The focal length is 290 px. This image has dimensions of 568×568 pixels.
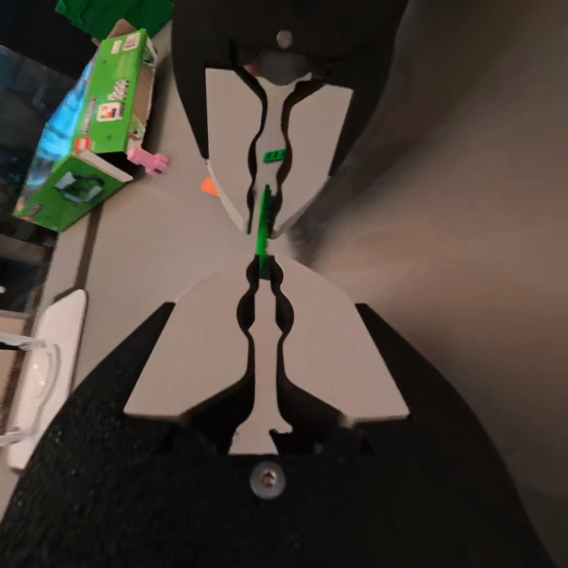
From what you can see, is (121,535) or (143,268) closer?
(121,535)

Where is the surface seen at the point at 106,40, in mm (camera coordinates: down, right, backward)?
(-371, -270, -416)

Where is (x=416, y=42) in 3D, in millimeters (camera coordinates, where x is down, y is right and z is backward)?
(-154, 84, -188)

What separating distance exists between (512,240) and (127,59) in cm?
50.8

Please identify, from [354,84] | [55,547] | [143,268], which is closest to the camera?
[55,547]

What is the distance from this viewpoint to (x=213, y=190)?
10.56 inches

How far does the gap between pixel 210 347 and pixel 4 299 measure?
13.882 feet

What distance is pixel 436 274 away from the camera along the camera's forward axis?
14.9cm

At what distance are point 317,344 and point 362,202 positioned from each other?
127mm

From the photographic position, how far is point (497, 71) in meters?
0.156

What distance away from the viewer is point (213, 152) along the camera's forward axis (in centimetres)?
14.5

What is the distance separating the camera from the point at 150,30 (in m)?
0.511

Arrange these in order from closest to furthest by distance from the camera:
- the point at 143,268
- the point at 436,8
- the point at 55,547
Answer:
the point at 55,547, the point at 436,8, the point at 143,268

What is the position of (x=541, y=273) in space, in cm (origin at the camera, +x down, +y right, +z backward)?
(-0.4, 10.5, -12.7)

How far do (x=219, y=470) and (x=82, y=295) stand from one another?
43.8 centimetres

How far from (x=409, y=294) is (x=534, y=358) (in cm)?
5.2

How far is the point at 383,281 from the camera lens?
0.536 ft

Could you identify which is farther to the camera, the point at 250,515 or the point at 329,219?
the point at 329,219

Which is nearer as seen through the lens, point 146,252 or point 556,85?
point 556,85

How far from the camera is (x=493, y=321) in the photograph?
13.2cm

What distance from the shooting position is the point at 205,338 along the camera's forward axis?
81mm

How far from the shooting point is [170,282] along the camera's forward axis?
0.922 feet

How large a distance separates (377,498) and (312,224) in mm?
169
